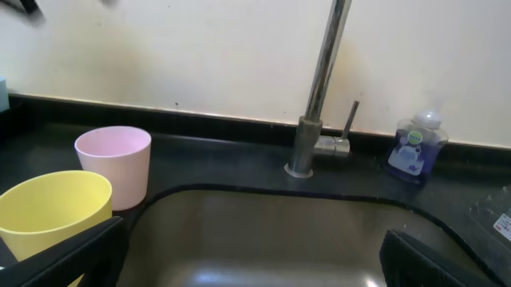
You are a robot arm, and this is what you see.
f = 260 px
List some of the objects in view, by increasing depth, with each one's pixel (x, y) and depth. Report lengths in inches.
1. pink cup: [120, 154]; 12.7 in
2. stainless steel sink: [190, 238]; 15.2 in
3. metal faucet: [307, 140]; 15.4 in
4. purple soap bottle: [417, 142]; 16.8 in

